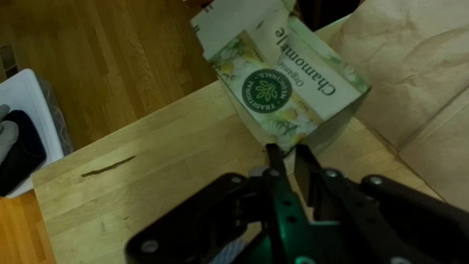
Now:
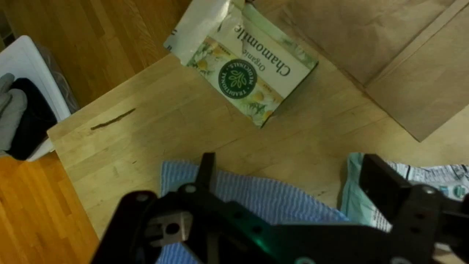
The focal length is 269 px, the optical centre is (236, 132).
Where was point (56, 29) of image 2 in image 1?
[61, 65]
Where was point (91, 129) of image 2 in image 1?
[81, 175]
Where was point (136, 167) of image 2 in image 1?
[128, 224]
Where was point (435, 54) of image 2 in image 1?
out of view
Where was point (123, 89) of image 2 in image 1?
[124, 134]
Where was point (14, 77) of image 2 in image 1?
[10, 108]
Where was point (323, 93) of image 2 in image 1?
[350, 153]
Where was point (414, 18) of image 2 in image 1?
[450, 80]
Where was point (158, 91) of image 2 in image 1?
[162, 139]
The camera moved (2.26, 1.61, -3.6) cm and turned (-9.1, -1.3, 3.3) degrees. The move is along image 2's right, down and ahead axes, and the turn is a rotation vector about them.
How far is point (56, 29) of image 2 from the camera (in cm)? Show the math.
In image 1: (61, 65)
Lens distortion: small
Without the rotation = (61, 65) rotated by (9.1, 1.3, -3.3) degrees = (56, 29)
Parallax in x = 56 − 56 = 0 px, too small to triangulate
Depth ≈ 149.3 cm
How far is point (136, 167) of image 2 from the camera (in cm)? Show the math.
In image 1: (128, 224)
Lens distortion: small
Without the rotation = (128, 224) rotated by (9.1, 1.3, -3.3) degrees = (143, 183)
Parallax in y = 183 − 167 = 16 px
Pixels from centre = 183 − 132 = 51 px
Depth = (focal length × move down − pixels from centre × move ahead) ÷ parallax = (269 × 1.61 − 51 × (-3.6)) ÷ 16 = (433.09 − (-183.6)) ÷ 16 = 616.69 ÷ 16 = 38.5 cm
